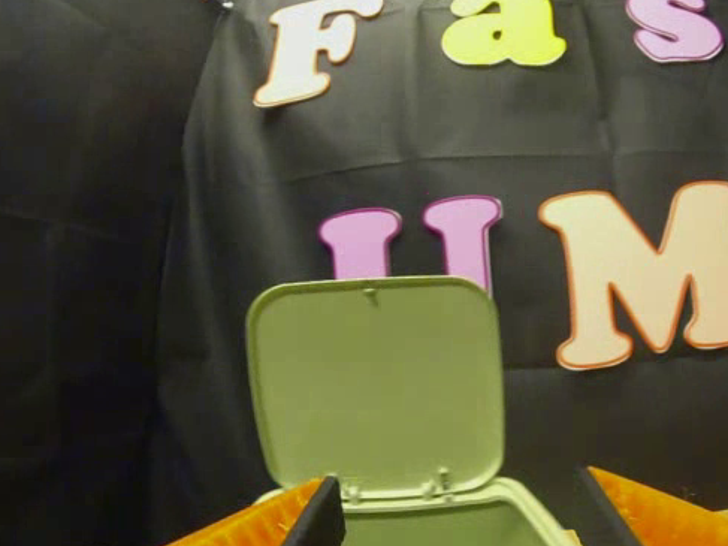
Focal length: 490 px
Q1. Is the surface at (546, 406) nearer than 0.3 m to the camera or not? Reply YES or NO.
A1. NO

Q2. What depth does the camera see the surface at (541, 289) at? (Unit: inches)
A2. Approximately 26.6 in

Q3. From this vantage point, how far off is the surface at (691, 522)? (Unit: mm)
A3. Approximately 85 mm

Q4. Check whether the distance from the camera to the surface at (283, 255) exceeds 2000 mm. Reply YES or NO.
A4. NO

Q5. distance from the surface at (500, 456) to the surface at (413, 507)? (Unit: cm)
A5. Approximately 8.5 cm

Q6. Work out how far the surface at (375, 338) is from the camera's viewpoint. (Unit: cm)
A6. Approximately 35.4 cm

